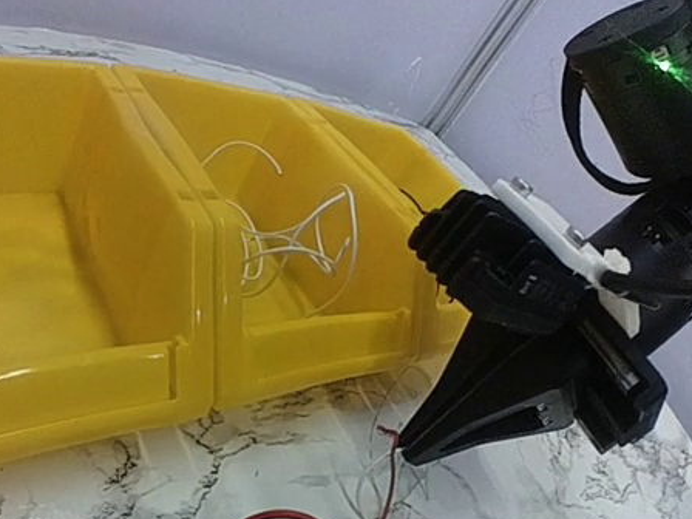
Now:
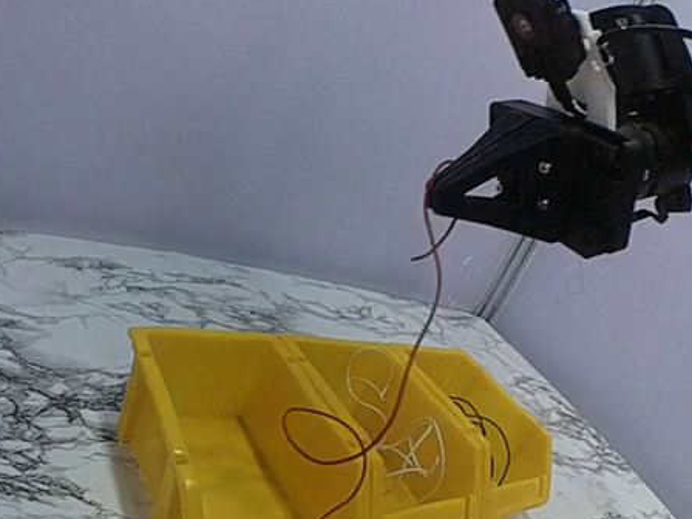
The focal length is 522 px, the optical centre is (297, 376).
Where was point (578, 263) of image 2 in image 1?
[550, 77]
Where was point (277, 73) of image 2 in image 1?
out of view
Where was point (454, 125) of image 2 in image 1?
out of view
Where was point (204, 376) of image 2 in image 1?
out of view
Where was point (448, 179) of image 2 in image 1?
moved
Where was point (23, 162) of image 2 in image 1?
out of view
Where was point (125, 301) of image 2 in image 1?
out of view
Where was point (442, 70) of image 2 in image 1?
out of view
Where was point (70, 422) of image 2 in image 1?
out of view
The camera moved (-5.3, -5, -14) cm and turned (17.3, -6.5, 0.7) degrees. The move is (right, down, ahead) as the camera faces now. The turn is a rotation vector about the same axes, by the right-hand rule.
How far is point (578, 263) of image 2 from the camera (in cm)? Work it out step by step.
Match in image 1: (550, 77)
Lens distortion: too large to triangulate
Depth by eye ≈ 83.6 cm
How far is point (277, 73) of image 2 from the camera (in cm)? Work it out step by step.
Match in image 1: out of view, so can't triangulate
Depth by eye ≈ 58.8 cm
